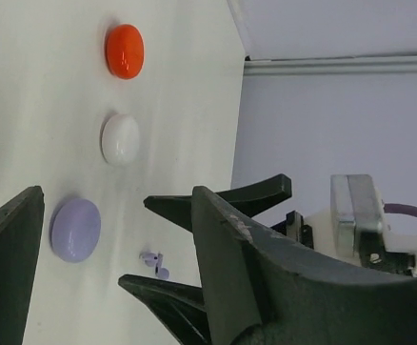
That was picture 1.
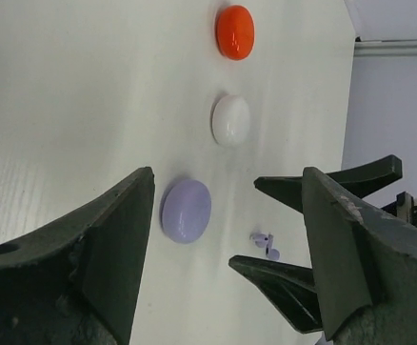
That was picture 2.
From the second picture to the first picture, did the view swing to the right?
yes
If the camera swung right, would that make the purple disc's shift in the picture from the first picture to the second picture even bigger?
no
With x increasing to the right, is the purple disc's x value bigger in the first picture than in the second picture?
no
